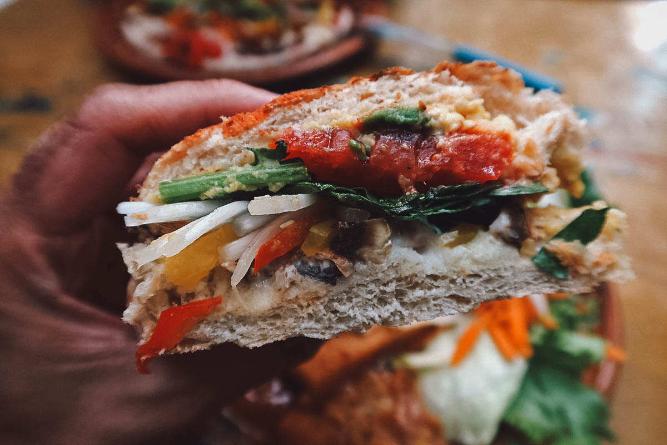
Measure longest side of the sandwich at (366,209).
10.4 cm, roughly.
